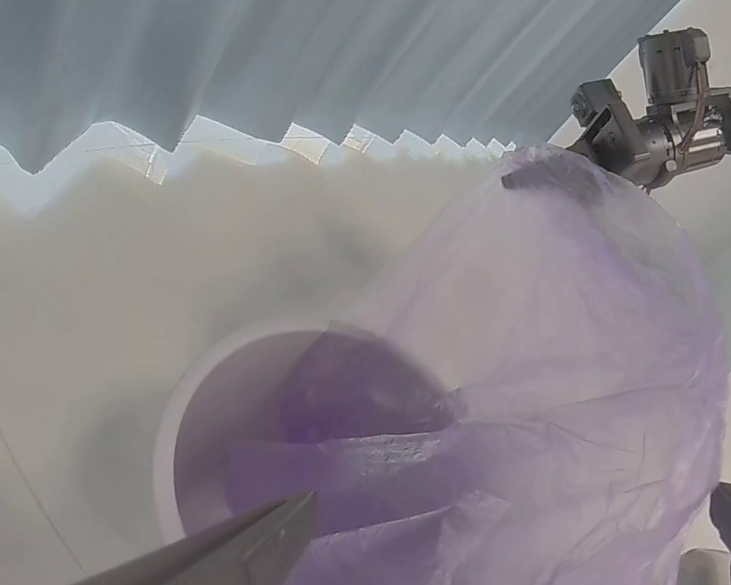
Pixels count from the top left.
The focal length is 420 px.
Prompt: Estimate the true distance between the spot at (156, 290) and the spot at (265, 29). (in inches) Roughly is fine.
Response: Roughly 17in.

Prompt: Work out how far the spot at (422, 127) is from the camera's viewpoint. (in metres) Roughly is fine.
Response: Maybe 1.14m.

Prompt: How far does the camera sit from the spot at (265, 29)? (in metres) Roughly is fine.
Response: Close to 0.63m.

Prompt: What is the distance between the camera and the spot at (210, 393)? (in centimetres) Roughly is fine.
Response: The camera is 26cm from the spot at (210, 393).

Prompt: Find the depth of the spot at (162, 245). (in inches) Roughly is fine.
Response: 24in, roughly.

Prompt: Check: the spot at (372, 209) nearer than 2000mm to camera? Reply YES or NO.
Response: YES

